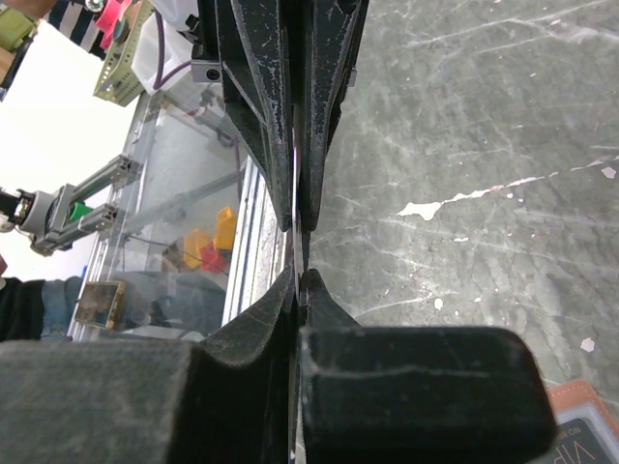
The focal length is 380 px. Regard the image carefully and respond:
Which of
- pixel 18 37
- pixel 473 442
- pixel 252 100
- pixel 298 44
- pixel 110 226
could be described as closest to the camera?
pixel 473 442

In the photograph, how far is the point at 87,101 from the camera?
1.754 m

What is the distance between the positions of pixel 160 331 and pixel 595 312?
0.500 metres

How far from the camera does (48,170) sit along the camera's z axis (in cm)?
172.6

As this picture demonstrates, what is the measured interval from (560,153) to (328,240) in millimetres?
208

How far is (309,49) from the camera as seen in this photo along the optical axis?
131mm

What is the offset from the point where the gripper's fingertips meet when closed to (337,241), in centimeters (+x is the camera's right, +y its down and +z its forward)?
(2.3, -0.5, 22.5)

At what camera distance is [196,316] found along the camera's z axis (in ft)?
1.605

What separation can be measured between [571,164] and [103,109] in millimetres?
1831

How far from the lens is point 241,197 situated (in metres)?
0.502

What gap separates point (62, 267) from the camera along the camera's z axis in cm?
107.3

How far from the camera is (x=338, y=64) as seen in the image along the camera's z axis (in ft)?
0.436

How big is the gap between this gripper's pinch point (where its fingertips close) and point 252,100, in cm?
7.3

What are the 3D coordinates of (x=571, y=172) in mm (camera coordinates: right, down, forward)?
(176, -39, 261)

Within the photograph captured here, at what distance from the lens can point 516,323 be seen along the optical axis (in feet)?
0.820

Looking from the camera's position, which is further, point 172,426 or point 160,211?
point 160,211

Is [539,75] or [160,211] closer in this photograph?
[539,75]

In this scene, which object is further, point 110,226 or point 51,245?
point 51,245

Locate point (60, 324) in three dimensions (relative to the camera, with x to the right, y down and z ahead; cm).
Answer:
(-62.8, 23.3, 92.2)

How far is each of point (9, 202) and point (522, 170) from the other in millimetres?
1084

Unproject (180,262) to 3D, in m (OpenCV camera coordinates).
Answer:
(-0.202, 0.049, 0.562)

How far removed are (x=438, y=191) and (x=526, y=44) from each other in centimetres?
14.4

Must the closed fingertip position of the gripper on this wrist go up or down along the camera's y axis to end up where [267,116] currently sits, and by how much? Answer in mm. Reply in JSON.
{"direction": "up", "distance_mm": 57}

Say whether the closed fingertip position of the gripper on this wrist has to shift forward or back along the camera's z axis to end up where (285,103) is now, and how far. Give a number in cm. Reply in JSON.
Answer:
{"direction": "back", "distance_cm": 1.8}

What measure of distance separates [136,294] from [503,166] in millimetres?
559

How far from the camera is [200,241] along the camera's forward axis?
547mm

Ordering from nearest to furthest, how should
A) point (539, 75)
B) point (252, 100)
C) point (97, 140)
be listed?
point (252, 100)
point (539, 75)
point (97, 140)
